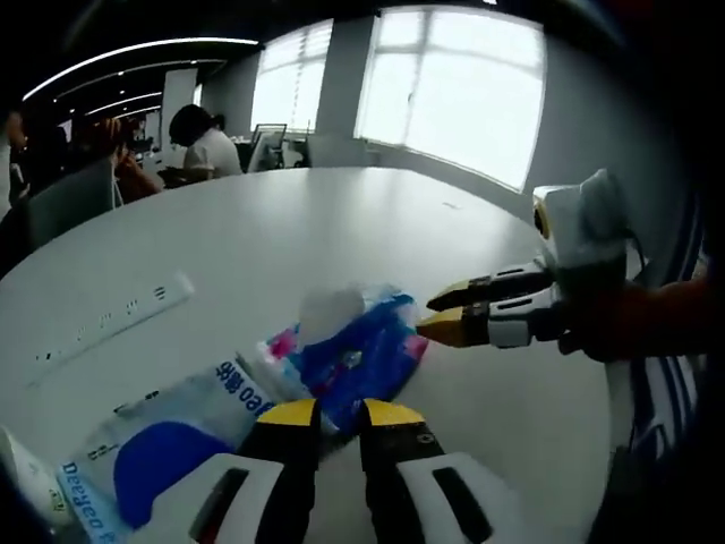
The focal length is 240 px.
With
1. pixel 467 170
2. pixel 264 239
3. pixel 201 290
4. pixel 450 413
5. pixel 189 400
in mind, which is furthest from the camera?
pixel 467 170

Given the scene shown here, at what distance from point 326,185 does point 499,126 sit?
68.46 inches

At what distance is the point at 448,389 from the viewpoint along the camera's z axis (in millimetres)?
193

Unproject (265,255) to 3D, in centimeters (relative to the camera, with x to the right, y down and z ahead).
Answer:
(-12.4, -4.3, 32.2)

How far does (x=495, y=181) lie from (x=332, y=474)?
210.3 cm

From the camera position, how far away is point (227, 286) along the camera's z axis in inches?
10.43

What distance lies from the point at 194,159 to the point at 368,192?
1.05 metres

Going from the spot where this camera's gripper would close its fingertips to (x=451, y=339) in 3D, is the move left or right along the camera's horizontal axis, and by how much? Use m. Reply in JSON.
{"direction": "right", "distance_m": 0.075}

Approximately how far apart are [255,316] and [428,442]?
8.33 inches

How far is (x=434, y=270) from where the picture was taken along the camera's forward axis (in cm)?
34.4

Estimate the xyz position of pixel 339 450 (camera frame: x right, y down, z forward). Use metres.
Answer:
(-0.010, 0.119, 0.144)

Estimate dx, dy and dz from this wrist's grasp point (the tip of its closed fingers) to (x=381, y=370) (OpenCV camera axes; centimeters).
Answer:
(2.5, 1.6, 5.7)

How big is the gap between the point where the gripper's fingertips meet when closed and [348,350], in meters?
0.05

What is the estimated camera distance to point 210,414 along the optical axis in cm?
14.2

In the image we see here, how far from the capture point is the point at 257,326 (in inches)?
8.86

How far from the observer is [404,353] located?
0.20 metres

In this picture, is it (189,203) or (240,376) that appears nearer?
(240,376)

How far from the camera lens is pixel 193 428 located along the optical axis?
125 millimetres

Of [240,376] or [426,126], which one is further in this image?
[426,126]

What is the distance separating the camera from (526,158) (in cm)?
130.9

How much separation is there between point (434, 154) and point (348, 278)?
2107mm

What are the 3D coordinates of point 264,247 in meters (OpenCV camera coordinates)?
(-0.132, -0.057, 0.338)

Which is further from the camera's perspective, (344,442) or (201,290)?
(201,290)

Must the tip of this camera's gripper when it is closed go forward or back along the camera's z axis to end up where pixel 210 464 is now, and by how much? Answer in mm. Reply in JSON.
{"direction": "back", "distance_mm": 79}

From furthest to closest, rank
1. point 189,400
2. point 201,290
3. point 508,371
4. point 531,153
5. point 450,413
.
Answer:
point 531,153 > point 201,290 > point 508,371 > point 450,413 > point 189,400

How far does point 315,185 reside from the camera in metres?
0.61

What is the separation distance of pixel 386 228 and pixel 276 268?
8.88 inches
